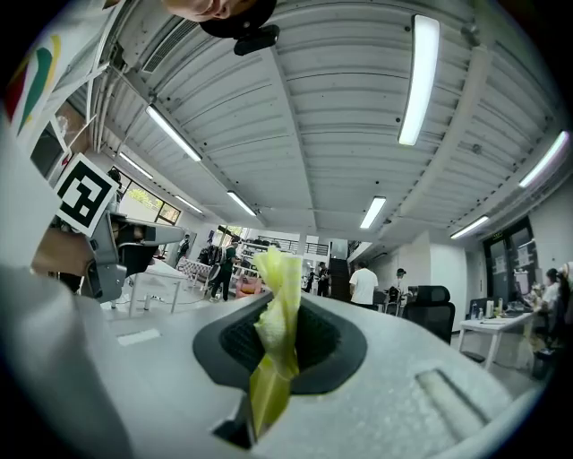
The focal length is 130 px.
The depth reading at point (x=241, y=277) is 11.3 ft.
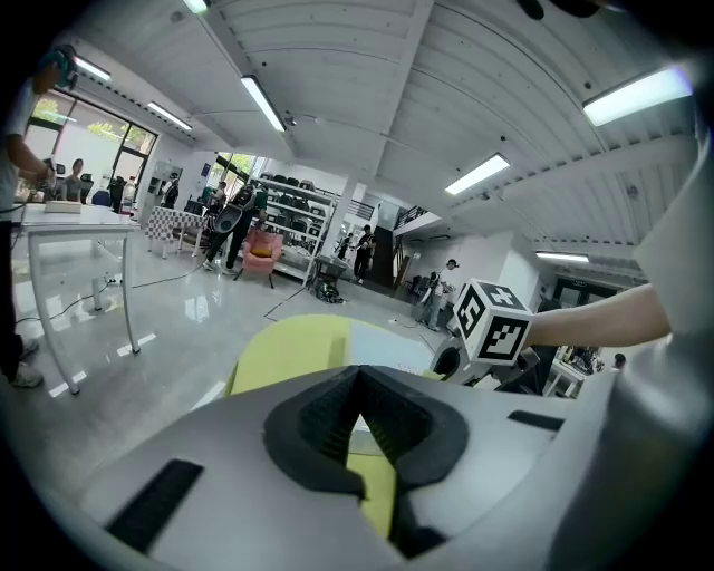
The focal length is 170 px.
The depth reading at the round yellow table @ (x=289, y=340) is 1.2 ft.
